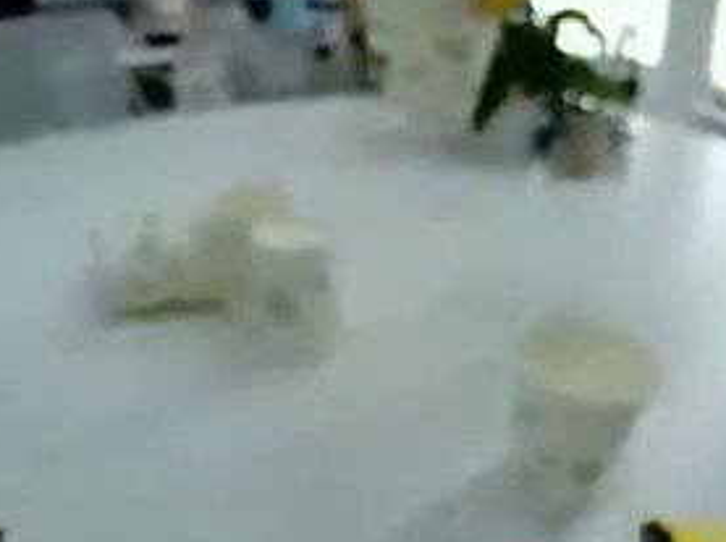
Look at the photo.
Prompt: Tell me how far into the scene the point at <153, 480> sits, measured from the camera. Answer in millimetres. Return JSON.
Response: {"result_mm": 258}

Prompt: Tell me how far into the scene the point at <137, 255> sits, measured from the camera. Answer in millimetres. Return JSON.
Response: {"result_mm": 380}

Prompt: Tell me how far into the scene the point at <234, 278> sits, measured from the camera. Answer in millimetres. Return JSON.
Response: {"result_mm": 394}

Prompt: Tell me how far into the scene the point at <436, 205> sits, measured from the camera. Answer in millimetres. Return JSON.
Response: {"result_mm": 672}

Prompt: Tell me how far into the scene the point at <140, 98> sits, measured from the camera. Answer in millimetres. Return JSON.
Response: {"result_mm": 2703}

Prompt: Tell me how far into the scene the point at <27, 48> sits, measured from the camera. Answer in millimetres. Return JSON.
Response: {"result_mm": 915}

